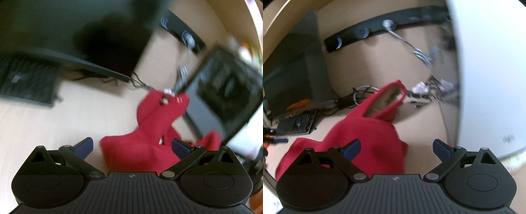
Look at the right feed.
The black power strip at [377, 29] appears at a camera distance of 0.424 meters.
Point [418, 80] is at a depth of 0.517 meters.
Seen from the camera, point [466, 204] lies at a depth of 0.034 meters.
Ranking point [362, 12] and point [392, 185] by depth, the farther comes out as point [362, 12].
